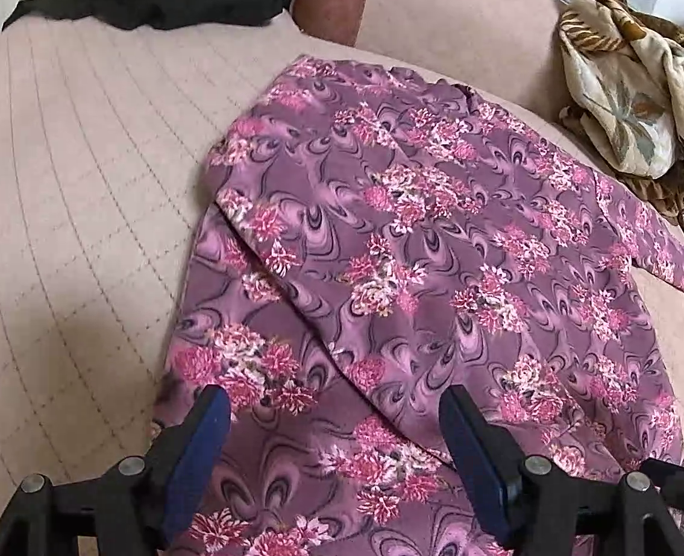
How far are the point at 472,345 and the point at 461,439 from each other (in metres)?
0.135

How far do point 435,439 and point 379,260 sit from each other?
11.1cm

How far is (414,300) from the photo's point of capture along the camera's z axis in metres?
0.222

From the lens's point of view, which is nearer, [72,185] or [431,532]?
[431,532]

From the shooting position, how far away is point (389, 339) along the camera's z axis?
20.3 centimetres

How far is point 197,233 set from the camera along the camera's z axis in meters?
0.199

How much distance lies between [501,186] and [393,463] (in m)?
0.270

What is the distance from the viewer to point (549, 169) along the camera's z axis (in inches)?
13.73

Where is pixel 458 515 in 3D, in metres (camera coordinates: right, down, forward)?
(0.059, 0.118, 0.152)

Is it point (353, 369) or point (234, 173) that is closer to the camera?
point (353, 369)

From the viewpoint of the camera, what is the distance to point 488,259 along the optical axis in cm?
26.3

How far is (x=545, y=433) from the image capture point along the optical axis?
19.3 cm

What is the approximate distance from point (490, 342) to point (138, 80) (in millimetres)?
370

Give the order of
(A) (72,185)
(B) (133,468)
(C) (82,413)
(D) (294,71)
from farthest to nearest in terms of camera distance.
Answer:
(D) (294,71), (A) (72,185), (C) (82,413), (B) (133,468)

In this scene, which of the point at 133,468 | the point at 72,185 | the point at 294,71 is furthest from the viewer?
the point at 294,71

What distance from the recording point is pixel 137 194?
0.695 ft

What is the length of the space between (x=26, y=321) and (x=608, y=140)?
0.702 meters

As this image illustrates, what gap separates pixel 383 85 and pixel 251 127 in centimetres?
17.5

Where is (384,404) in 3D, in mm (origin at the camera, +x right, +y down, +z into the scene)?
(21, 64, 180)

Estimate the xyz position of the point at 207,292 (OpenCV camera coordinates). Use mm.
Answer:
(-67, 7, 178)

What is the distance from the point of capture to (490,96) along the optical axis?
20.04 inches

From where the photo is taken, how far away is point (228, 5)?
358mm
